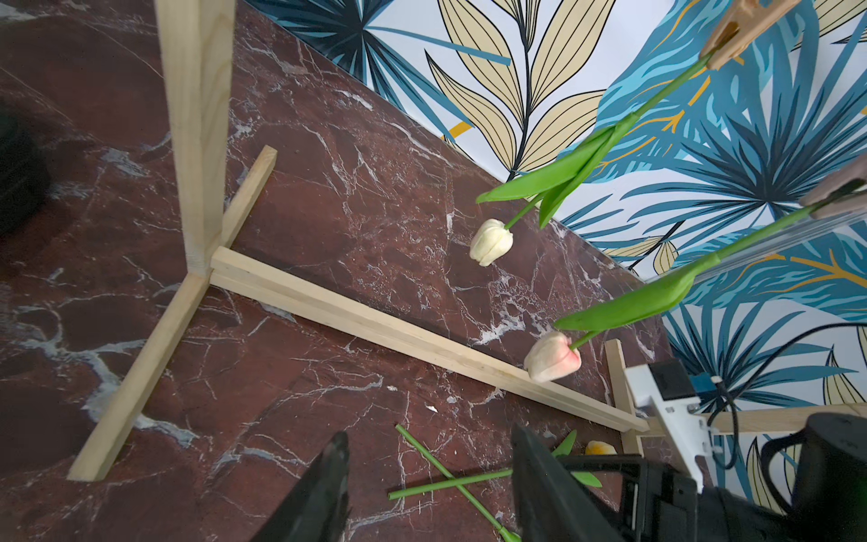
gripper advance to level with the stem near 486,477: 13.2 cm
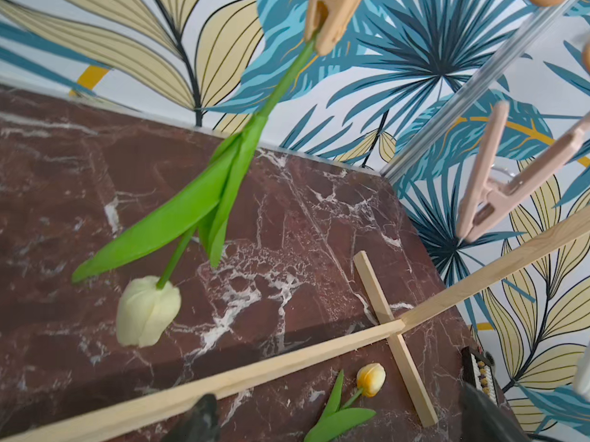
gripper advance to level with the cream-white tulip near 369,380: 22.7 cm
